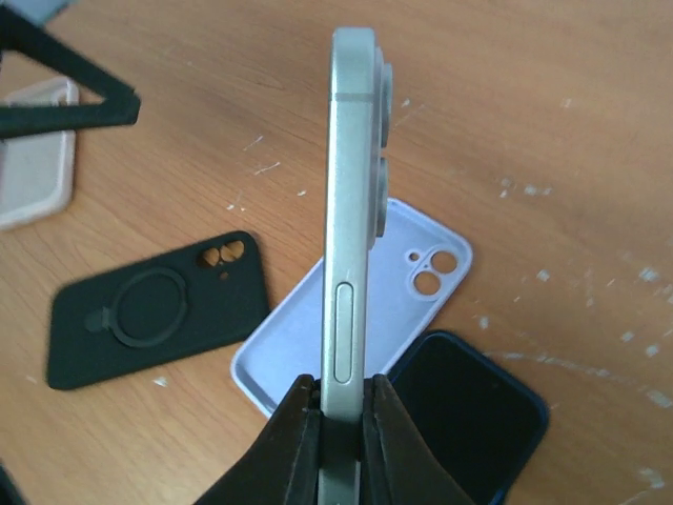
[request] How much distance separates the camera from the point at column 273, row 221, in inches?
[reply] 11.5
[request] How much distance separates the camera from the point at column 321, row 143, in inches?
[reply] 12.4
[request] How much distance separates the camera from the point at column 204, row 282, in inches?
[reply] 10.5
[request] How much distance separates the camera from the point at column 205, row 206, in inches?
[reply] 12.1
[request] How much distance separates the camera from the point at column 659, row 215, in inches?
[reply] 9.7
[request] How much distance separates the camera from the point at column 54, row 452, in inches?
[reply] 9.7
